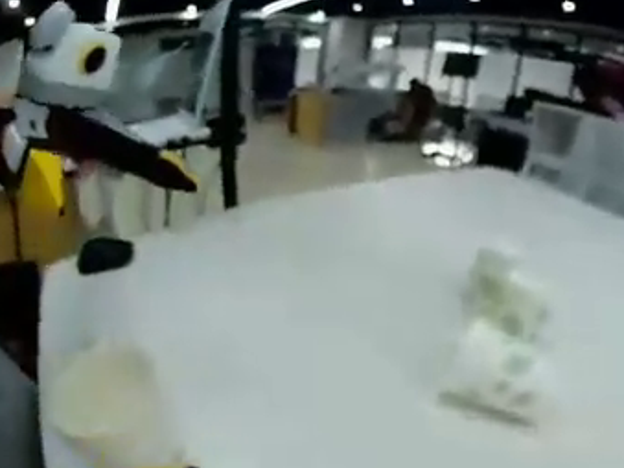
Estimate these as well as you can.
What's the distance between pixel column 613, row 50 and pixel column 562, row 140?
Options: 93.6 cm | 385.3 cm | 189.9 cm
385.3 cm
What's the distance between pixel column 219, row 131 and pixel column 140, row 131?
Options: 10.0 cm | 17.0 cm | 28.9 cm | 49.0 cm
17.0 cm
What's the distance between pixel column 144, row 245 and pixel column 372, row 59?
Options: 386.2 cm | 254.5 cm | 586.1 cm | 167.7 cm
586.1 cm
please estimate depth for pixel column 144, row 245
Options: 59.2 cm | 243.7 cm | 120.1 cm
59.2 cm
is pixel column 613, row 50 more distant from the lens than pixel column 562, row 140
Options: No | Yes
Yes
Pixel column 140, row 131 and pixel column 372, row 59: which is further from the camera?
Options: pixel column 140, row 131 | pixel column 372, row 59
pixel column 372, row 59
